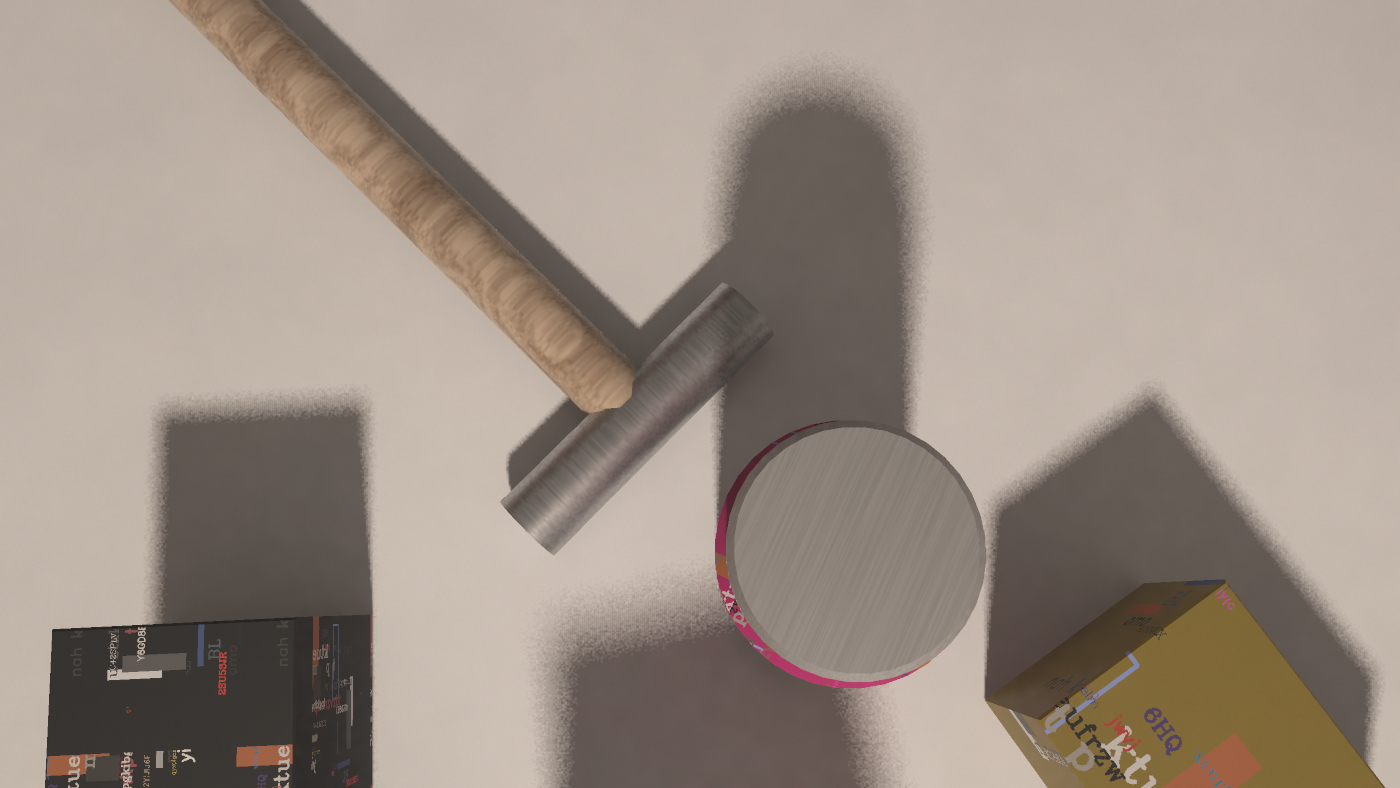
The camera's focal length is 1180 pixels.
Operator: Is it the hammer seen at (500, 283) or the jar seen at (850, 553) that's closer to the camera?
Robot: the jar
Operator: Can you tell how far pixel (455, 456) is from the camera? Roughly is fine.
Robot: 43 centimetres
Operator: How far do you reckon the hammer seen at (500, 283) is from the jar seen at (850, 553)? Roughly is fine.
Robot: 19 centimetres
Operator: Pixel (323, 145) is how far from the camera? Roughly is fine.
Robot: 43 centimetres
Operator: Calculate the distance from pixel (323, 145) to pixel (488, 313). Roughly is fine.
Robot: 9 centimetres
